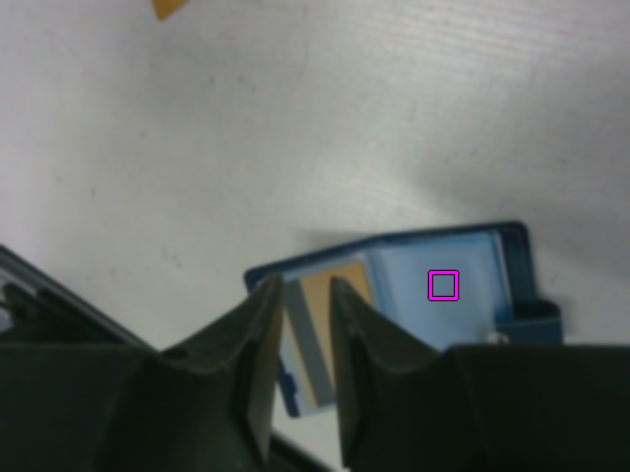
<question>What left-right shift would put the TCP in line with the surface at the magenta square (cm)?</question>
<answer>7.0 centimeters to the right</answer>
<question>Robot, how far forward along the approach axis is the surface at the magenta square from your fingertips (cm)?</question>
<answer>about 2.6 centimeters</answer>
